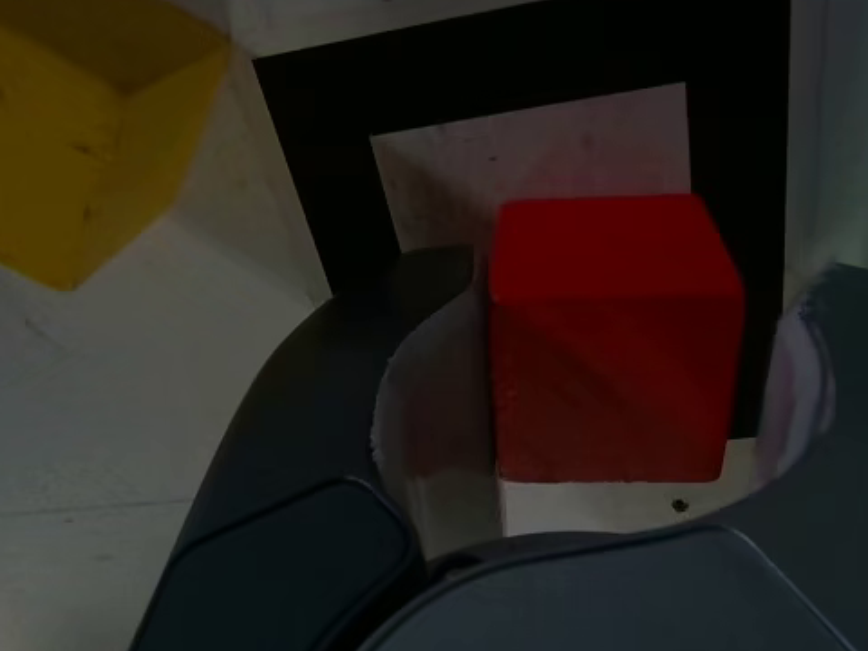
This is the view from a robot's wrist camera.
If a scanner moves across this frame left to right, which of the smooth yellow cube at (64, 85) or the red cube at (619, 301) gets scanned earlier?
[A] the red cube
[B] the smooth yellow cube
B
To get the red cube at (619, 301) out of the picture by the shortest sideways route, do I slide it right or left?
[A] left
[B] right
B
